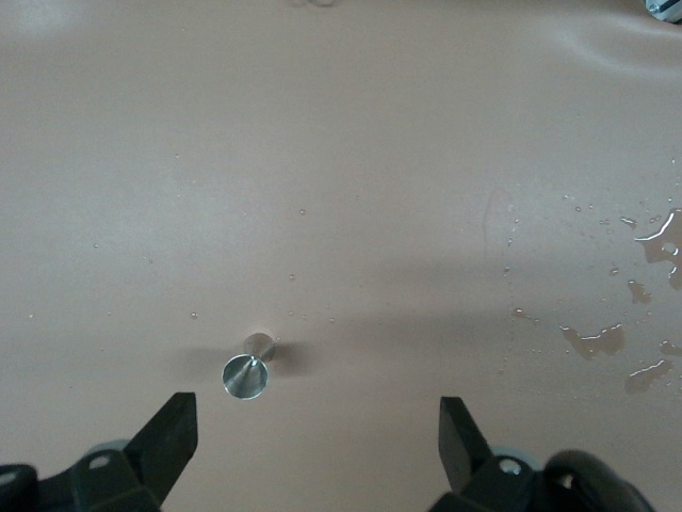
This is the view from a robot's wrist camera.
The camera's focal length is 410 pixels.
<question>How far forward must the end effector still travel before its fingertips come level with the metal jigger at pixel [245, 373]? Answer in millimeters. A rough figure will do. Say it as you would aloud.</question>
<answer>two hundred sixty-four millimetres</answer>
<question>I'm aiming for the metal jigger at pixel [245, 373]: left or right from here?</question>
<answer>left</answer>
